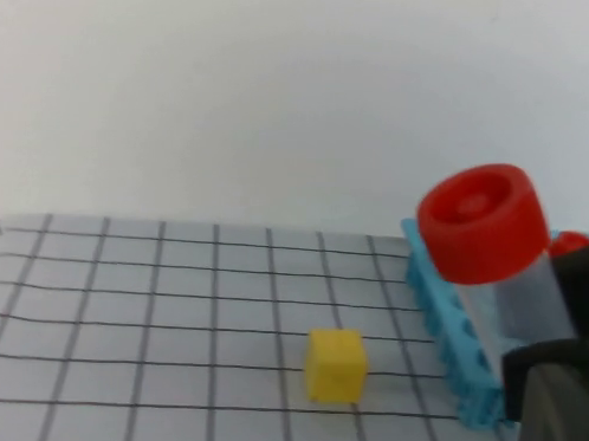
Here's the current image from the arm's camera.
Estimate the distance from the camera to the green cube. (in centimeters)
I can't answer that: there isn't a green cube in the photo.

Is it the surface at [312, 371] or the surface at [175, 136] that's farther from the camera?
The surface at [175, 136]

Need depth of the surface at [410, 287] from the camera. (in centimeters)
64.5 cm

